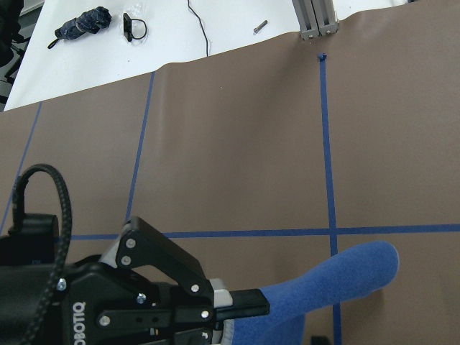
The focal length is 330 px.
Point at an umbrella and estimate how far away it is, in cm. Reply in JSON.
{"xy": [96, 19], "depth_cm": 112.7}
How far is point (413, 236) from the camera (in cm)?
45.2
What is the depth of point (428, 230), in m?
0.447
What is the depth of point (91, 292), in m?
0.200
